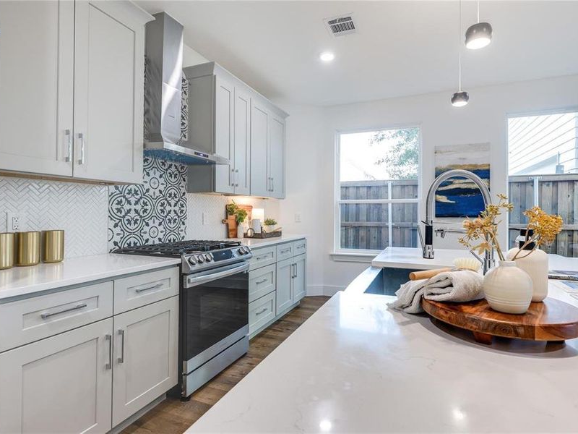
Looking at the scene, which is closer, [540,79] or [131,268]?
[131,268]

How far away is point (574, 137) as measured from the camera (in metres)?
3.59

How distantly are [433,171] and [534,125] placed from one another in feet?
3.97

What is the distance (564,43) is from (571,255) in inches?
90.7

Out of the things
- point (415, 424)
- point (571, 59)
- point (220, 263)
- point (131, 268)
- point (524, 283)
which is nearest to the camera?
point (415, 424)

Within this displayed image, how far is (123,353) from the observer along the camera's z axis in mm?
1660

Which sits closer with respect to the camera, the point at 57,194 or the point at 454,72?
the point at 57,194

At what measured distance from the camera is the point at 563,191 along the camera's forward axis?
3.63 meters

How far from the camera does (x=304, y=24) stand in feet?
8.44

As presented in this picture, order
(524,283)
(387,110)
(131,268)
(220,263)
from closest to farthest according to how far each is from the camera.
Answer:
(524,283)
(131,268)
(220,263)
(387,110)

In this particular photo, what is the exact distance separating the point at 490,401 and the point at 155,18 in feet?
9.49

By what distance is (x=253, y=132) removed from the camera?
350cm

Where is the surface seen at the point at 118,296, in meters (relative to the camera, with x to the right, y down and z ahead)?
(-0.87, 0.41, 1.63)

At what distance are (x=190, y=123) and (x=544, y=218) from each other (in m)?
2.81

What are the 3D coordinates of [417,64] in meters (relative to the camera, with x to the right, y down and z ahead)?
(1.33, -1.57, 3.27)

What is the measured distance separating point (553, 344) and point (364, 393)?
0.54 m

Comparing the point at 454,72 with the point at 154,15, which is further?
the point at 454,72

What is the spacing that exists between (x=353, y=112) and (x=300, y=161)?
3.34ft

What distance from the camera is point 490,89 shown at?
3.81 m

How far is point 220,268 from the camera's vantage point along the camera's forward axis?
2.30 meters

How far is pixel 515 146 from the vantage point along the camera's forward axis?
381cm

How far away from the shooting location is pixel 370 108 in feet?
14.4

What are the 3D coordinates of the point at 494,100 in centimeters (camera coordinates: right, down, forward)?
(247, -139, 380)
